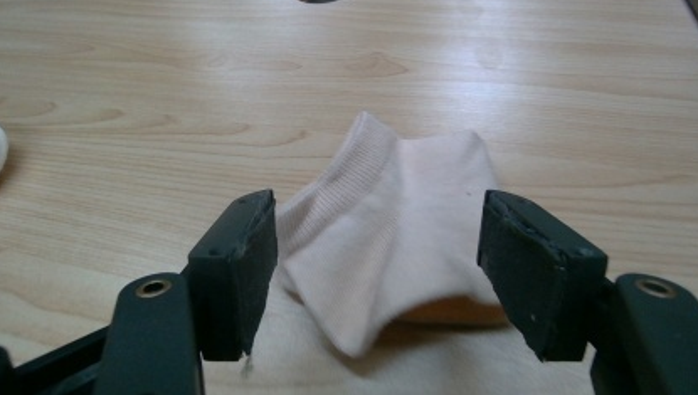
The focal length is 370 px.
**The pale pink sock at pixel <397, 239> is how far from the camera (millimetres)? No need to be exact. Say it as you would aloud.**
One hundred forty-nine millimetres

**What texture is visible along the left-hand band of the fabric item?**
The band has a ribbed knit texture of fine parallel ridges.

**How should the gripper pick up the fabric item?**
Pinch a raised fold gently.

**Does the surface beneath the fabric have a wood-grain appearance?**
Yes, it does.

